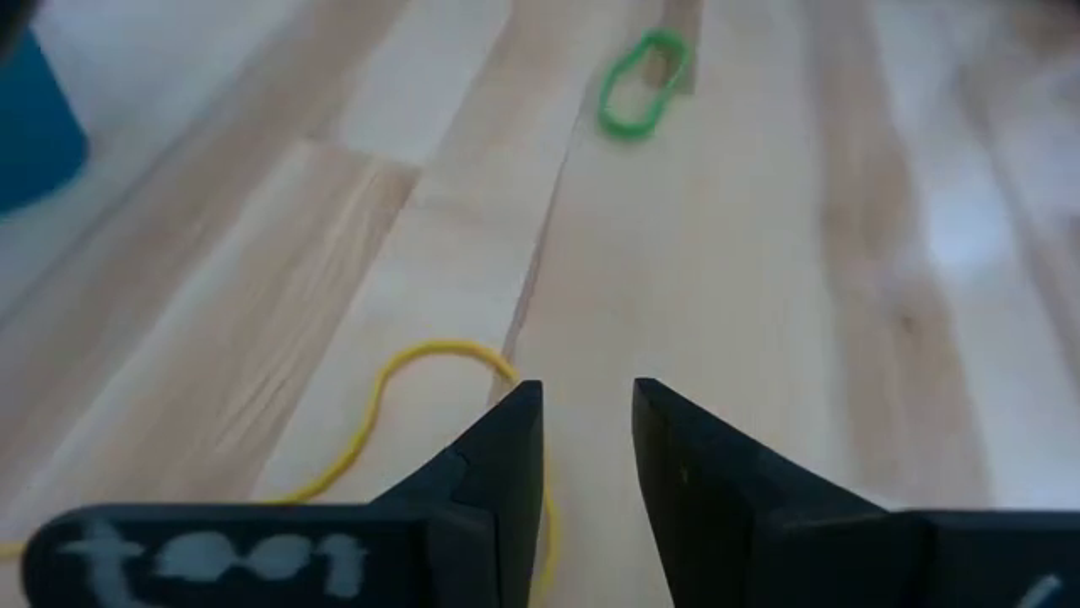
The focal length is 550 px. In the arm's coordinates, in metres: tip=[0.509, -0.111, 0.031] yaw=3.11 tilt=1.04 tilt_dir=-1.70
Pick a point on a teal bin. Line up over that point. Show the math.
Teal bin: pixel (43, 137)
Going straight down, the gripper lands at: (567, 464)
Error right in the image ≈ -0.153 m
Error up in the image ≈ 0.081 m
Image right, in the arm's axes = (cos(yaw), sin(yaw)) = (cos(3.11), sin(3.11)) = (-1.000, 0.032)
Image up, in the arm's axes = (-sin(yaw), cos(yaw)) = (-0.032, -1.000)
Move = error right × image right + error up × image up = -0.153 × (-1.000, 0.032) + 0.081 × (-0.032, -1.000) = (0.150, -0.086) m
Target = tip + move = (0.509, -0.111) + (0.150, -0.086) = (0.659, -0.197) m
Distance to move = √(0.150² + (-0.086)²) = 0.173 m
Lined up to begin with (within 0.02 m)? 0.173 ≥ 0.02, so no
